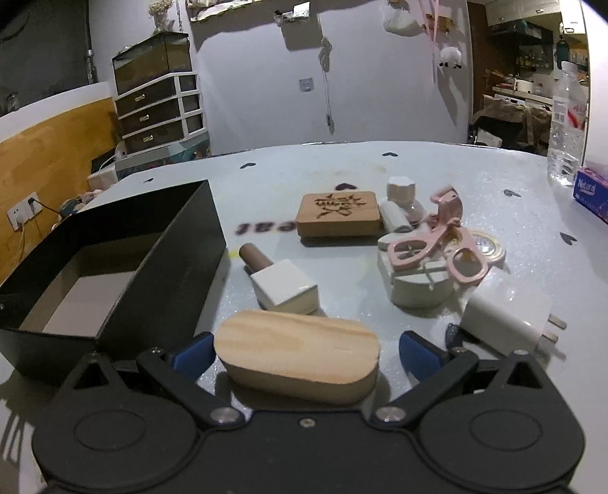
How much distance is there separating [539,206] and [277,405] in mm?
374

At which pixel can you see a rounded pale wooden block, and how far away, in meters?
[298,359], 0.115 meters

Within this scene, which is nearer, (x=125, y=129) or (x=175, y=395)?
(x=175, y=395)

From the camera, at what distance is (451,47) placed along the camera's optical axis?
2.402 ft

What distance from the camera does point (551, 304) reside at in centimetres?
12.1

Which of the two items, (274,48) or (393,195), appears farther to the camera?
(274,48)

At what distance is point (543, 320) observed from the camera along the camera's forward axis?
115mm

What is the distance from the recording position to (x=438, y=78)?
2.780ft

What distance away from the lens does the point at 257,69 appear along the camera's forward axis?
94.5cm

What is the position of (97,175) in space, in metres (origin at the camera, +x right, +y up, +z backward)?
(-0.952, 0.394, -0.954)

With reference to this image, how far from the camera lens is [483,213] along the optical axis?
268 millimetres

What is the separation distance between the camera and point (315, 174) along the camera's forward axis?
40.3 centimetres

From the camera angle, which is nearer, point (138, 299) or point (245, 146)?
point (138, 299)

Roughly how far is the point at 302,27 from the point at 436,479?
1.226 meters

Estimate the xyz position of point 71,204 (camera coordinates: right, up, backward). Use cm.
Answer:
(-93.4, 23.2, -79.3)

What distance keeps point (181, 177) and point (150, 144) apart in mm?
689

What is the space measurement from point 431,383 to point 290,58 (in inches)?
46.88

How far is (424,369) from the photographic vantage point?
100 mm
